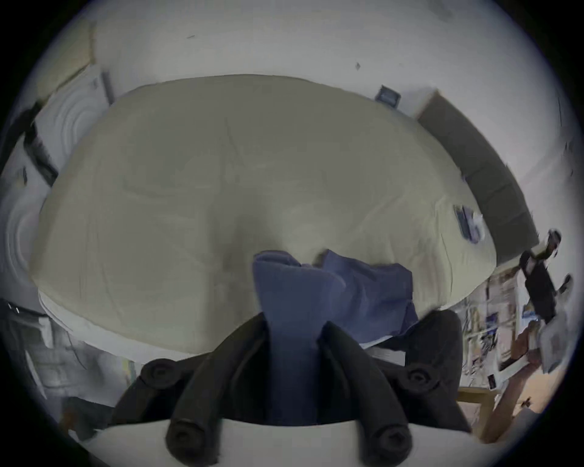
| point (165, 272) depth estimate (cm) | 23.3 |
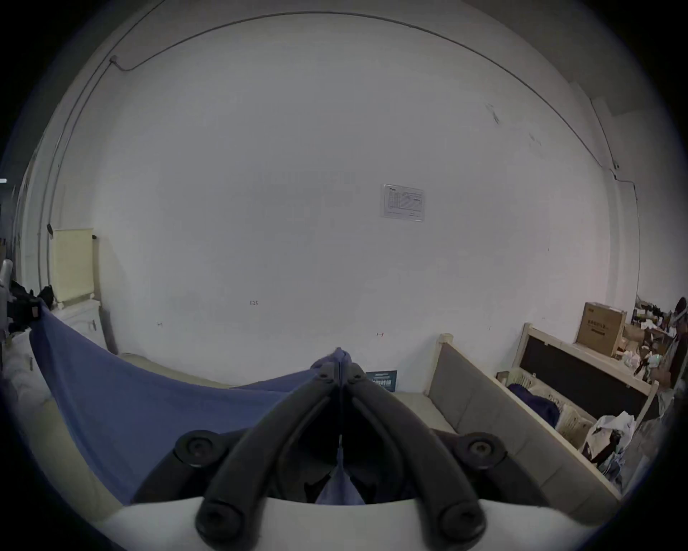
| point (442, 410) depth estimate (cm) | 75.3 |
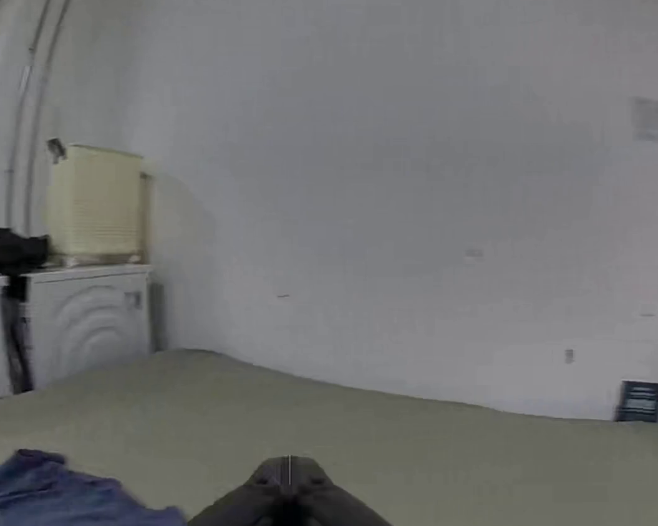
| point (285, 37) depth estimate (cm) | 127.3 |
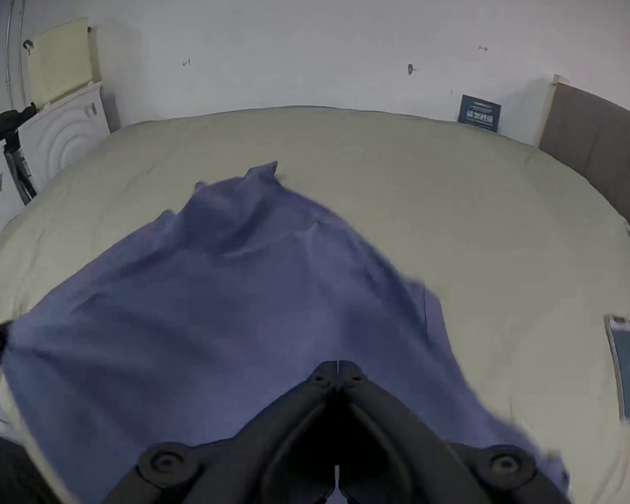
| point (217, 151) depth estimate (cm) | 50.3 |
